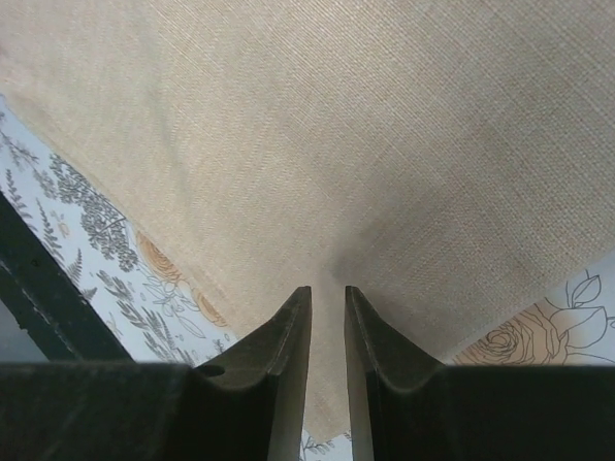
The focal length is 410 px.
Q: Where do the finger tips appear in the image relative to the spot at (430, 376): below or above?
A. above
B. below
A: A
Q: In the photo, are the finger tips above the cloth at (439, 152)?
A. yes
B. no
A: B
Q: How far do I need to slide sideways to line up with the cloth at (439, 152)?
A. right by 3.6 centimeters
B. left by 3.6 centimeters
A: A
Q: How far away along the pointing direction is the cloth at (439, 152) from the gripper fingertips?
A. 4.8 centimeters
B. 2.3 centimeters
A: B
